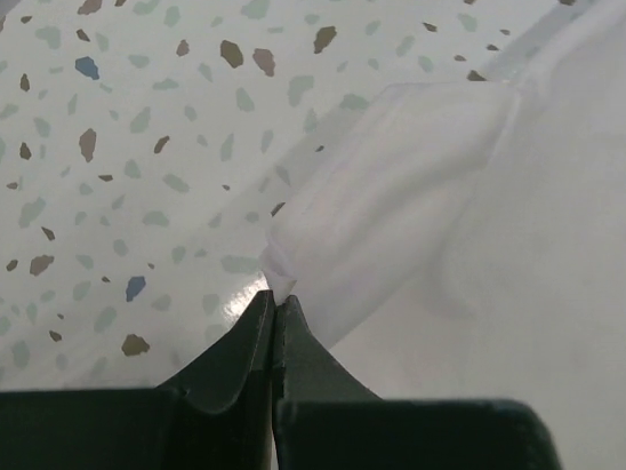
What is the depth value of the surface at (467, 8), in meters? 0.266 meters
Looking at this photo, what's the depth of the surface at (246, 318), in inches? 4.6 inches
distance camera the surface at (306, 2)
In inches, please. 11.0 inches
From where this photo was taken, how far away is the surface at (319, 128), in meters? 0.277 meters
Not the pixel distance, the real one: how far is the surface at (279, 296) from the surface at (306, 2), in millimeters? 218 millimeters
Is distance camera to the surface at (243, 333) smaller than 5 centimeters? No
